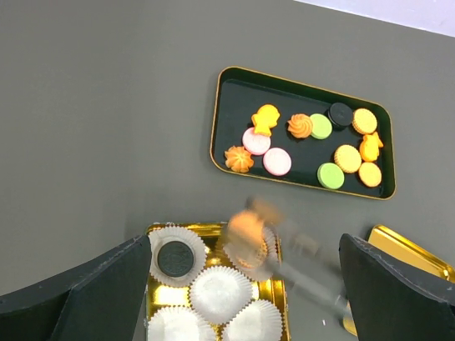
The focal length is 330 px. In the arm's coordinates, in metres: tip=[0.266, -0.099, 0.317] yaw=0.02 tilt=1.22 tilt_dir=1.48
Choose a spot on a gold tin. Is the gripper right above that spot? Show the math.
Gold tin: pixel (160, 295)
Going straight down, the gripper lands at: (180, 287)
Error right in the picture ≈ -0.022 m
Error up in the picture ≈ -0.011 m
Picture right, in the arm's axes = (cos(yaw), sin(yaw)) = (cos(0.02), sin(0.02)) = (1.000, 0.020)
Picture up, in the arm's axes = (-sin(yaw), cos(yaw)) = (-0.020, 1.000)
Move = error right × picture right + error up × picture up = -0.022 × (1.000, 0.020) + (-0.011) × (-0.020, 1.000) = (-0.022, -0.011) m
New position = tip + move = (0.266, -0.099) + (-0.022, -0.011) = (0.244, -0.110) m
Distance to move = √((-0.022)² + (-0.011)²) = 0.025 m
Lined up (within 0.02 m)? 0.025 ≥ 0.02, so no
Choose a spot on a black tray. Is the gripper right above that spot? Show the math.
Black tray: pixel (244, 89)
Going straight down, the gripper lands at: (180, 287)
Error right in the picture ≈ 0.083 m
Error up in the picture ≈ 0.316 m
Picture right, in the arm's axes = (cos(yaw), sin(yaw)) = (cos(0.02), sin(0.02)) = (1.000, 0.020)
Picture up, in the arm's axes = (-sin(yaw), cos(yaw)) = (-0.020, 1.000)
Move = error right × picture right + error up × picture up = 0.083 × (1.000, 0.020) + 0.316 × (-0.020, 1.000) = (0.077, 0.318) m
New position = tip + move = (0.266, -0.099) + (0.077, 0.318) = (0.343, 0.219) m
Distance to move = √(0.077² + 0.318²) = 0.327 m
Lined up (within 0.02 m)? 0.327 ≥ 0.02, so no
